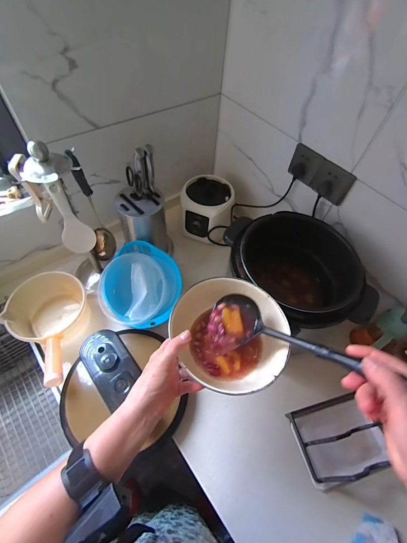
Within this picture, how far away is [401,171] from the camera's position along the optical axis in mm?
517

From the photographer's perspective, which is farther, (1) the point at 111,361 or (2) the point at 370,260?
(2) the point at 370,260

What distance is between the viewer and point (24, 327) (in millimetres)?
709

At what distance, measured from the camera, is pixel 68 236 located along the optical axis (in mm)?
576

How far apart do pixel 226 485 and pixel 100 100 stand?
90.8cm

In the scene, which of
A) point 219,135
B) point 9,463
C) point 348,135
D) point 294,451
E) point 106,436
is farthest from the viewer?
point 219,135

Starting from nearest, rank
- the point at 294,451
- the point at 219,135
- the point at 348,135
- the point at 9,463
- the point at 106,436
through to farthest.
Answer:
the point at 106,436 < the point at 348,135 < the point at 294,451 < the point at 9,463 < the point at 219,135

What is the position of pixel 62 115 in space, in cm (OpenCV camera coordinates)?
(-31.3, -34.7, 57.1)

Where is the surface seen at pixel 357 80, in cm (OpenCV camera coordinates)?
(30.1, -37.5, 49.5)

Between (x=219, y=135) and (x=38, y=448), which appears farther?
(x=219, y=135)

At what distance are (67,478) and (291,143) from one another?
79.5 cm

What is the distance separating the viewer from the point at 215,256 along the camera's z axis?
892mm

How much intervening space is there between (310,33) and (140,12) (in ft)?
1.19

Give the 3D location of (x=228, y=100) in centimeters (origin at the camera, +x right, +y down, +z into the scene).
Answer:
(7.8, -53.6, 79.5)

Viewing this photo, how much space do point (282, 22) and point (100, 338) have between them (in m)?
0.84

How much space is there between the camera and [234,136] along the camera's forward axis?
0.86 metres

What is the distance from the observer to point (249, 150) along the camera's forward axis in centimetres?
83.3

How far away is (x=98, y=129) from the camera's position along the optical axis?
2.087ft

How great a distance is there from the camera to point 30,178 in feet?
1.56

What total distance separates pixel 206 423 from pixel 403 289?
58.4 centimetres

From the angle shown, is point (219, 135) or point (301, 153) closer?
point (301, 153)

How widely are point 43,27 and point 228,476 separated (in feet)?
3.14

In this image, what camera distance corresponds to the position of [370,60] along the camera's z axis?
1.519ft
